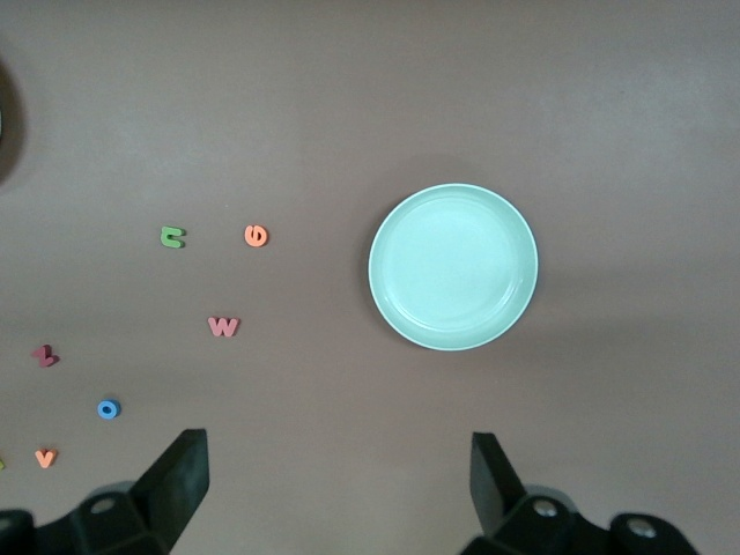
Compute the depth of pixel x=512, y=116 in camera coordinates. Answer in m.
roughly 0.514 m
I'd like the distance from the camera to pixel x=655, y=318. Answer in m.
roughly 0.557 m
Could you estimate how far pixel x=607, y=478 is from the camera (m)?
roughly 0.597 m
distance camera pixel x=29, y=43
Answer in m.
roughly 0.501 m
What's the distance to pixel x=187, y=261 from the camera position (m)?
roughly 0.546 m
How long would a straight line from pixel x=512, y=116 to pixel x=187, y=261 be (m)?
roughly 0.423 m
